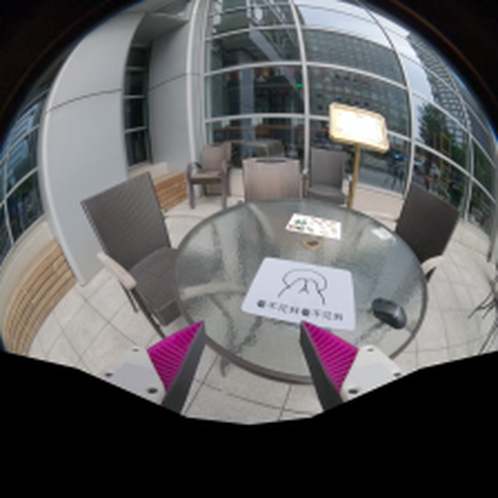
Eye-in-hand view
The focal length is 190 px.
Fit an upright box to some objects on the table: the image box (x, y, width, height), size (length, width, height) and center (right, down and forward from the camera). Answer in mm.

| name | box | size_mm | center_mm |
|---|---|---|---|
| black computer mouse | [371, 298, 36, 31] | [113, 47, 44] | [336, 159, 354] |

